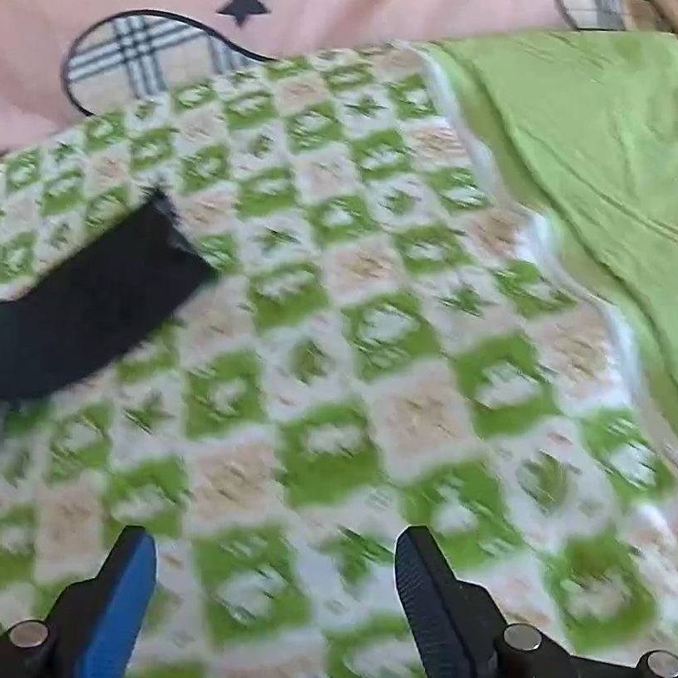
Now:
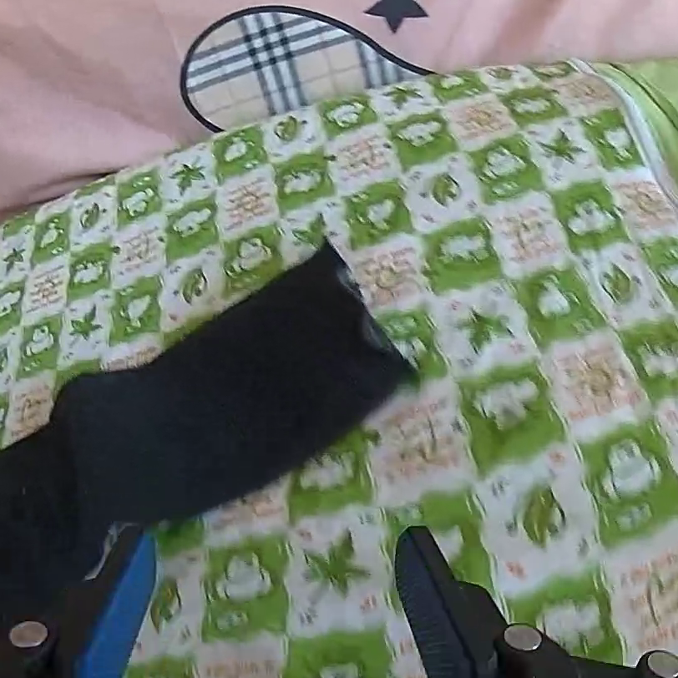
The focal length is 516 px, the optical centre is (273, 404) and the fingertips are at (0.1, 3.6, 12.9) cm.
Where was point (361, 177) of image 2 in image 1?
[197, 142]
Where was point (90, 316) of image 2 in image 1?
out of view
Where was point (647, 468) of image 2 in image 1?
[401, 321]
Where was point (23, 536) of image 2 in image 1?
out of view
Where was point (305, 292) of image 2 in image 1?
[136, 223]
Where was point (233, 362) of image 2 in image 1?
[80, 280]
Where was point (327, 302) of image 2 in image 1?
[150, 227]
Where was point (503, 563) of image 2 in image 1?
[276, 397]
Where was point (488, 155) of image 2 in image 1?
[300, 118]
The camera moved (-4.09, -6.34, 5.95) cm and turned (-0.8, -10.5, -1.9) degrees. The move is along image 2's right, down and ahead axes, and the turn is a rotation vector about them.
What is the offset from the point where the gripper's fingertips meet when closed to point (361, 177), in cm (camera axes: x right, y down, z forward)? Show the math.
In image 1: (197, 142)
Lens distortion: too large to triangulate
Depth by eye ≈ 29.3 cm
Right of the camera ≈ 5.4 cm
Down from the camera ≈ -14.0 cm
Offset = (right, down, depth) − fingertips = (5.4, -14.0, 29.3) − (0.1, 3.6, 12.9) = (5.3, -17.6, 16.4) cm
Between the fingers? no
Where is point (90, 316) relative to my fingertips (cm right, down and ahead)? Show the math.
In image 1: out of view, so can't triangulate
Depth by eye ≈ 33.4 cm
Right of the camera ≈ -12.6 cm
Down from the camera ≈ -6.0 cm
Offset = (right, down, depth) − fingertips = (-12.6, -6.0, 33.4) − (0.1, 3.6, 12.9) = (-12.7, -9.6, 20.5) cm
Between the fingers? no
